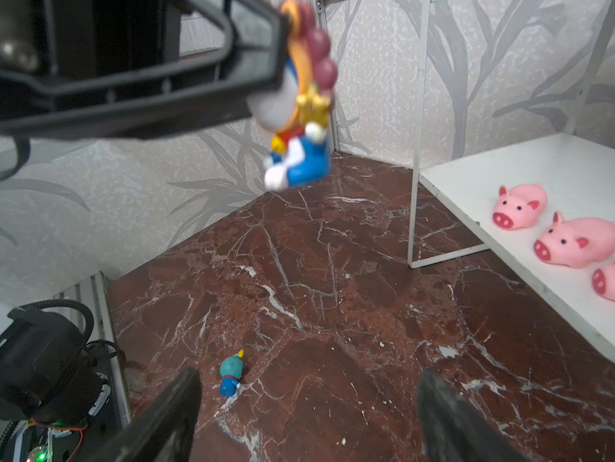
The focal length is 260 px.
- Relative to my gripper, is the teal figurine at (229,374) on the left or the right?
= left
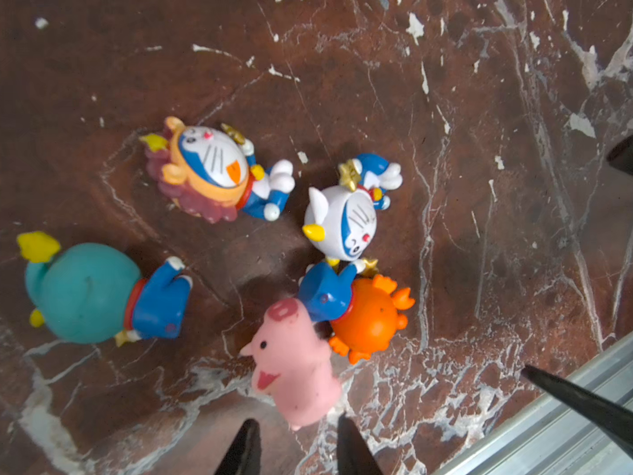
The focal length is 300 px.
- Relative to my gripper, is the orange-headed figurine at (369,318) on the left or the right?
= right
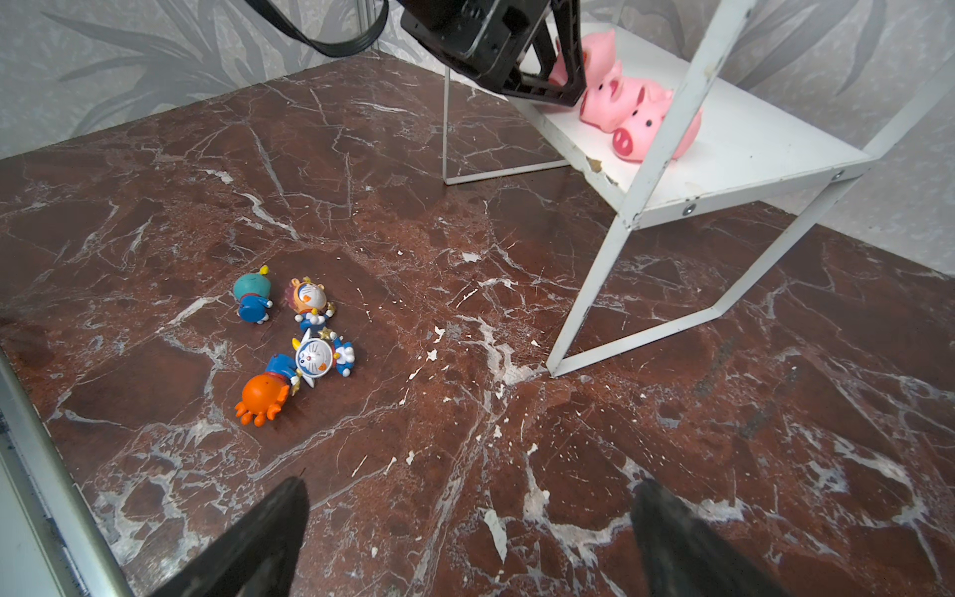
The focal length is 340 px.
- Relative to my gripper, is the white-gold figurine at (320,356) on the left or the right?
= left
